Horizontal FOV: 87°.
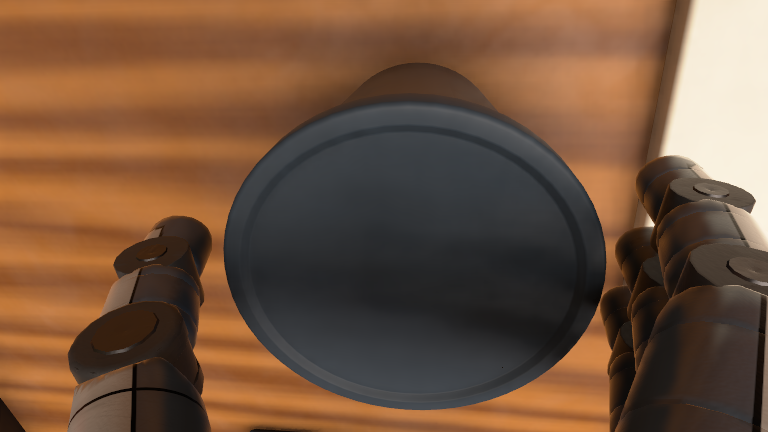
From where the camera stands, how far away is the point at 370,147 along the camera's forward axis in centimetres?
9.5

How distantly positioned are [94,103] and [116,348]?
7.68 inches

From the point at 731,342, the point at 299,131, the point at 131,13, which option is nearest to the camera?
the point at 731,342

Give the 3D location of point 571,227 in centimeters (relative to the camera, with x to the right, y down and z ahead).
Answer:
(4.6, 0.3, 10.0)

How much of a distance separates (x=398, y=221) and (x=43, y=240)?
28.7cm

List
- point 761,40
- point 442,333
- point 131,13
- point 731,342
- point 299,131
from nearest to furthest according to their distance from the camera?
1. point 731,342
2. point 299,131
3. point 442,333
4. point 761,40
5. point 131,13

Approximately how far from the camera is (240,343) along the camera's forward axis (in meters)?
0.305

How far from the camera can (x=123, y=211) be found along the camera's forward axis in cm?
25.6

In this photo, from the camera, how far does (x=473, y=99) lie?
0.430ft

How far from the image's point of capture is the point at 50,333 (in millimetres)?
319

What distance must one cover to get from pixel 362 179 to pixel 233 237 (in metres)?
0.039

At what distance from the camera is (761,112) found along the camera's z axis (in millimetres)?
180

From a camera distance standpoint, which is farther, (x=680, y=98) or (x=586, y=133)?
(x=586, y=133)

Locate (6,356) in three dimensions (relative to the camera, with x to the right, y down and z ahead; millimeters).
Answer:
(-313, 117, 339)

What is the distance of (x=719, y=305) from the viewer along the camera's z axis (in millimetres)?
59

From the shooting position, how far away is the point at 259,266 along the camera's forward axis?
11.6 cm

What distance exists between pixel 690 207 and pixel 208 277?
0.268m

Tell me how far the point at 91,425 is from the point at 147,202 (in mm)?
211

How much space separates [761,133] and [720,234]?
0.159 m

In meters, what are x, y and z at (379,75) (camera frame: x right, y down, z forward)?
(-0.002, -0.062, 0.179)

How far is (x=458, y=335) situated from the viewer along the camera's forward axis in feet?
0.400

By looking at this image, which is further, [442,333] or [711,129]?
[711,129]

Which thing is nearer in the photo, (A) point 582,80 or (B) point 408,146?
(B) point 408,146
